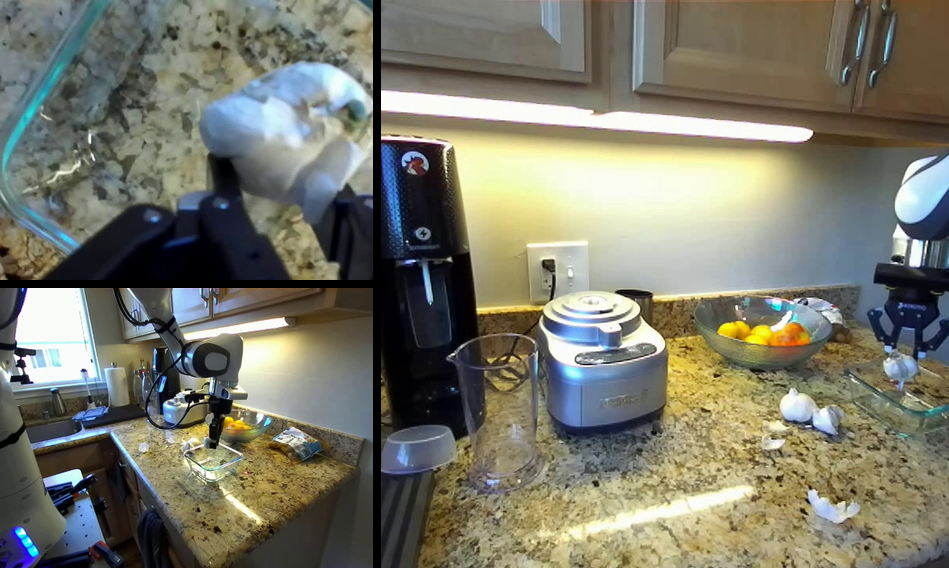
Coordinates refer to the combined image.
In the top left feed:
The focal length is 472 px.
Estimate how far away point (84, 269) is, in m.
0.099
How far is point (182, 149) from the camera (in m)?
0.258
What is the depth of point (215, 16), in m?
0.241
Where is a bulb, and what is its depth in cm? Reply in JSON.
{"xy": [279, 127], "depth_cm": 15.1}
